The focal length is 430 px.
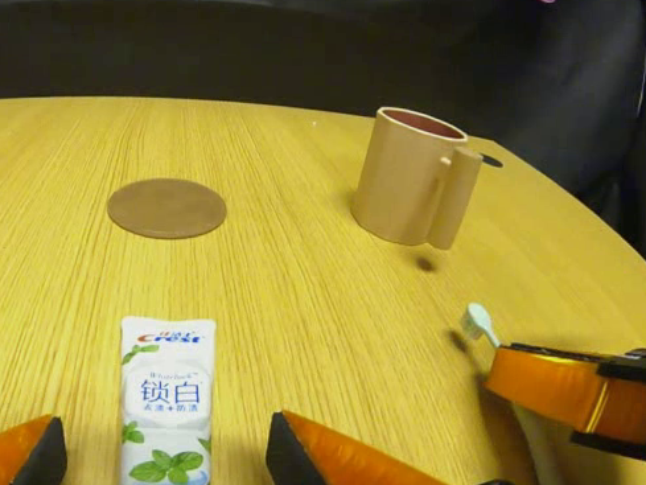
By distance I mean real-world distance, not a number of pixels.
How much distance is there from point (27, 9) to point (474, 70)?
2.344 feet

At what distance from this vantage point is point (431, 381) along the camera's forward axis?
8.68 inches

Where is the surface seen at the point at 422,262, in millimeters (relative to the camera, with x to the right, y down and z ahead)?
(78, 16, 324)

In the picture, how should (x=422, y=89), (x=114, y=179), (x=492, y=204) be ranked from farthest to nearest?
(x=422, y=89)
(x=492, y=204)
(x=114, y=179)

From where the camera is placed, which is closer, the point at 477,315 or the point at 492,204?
the point at 477,315

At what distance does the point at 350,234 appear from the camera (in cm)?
33.3

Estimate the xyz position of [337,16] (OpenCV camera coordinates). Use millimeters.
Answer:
(52, -372, 550)

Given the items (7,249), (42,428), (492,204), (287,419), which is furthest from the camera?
(492,204)

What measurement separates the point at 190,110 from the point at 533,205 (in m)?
0.486

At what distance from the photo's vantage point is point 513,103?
2.322ft

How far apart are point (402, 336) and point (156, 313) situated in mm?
143

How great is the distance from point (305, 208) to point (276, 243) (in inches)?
2.70

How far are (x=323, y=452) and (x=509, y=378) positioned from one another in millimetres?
125

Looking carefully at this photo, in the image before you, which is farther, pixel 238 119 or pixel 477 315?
pixel 238 119

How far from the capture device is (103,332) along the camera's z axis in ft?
0.614

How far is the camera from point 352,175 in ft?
1.429

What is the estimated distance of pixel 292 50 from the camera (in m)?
0.569

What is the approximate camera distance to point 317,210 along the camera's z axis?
353 mm

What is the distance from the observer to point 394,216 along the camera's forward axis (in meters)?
0.324

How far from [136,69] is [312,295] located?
477 millimetres

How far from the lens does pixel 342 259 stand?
0.299 meters

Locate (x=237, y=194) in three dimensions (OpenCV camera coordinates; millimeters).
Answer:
(-71, -46, 348)

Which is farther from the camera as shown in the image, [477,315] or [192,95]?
[192,95]
